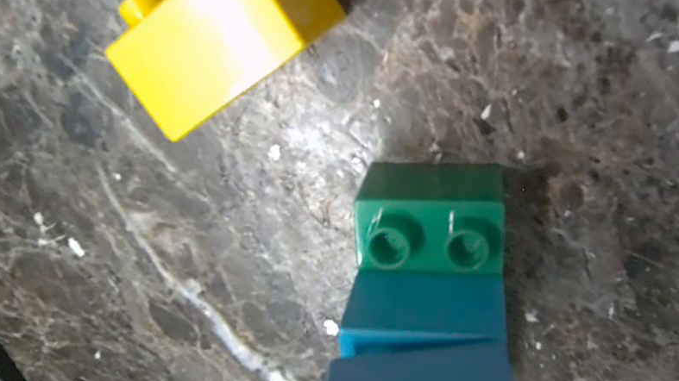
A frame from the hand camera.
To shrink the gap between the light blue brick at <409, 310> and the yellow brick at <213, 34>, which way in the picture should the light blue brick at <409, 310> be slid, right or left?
left
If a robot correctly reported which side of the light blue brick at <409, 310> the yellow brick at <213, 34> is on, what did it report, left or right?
left
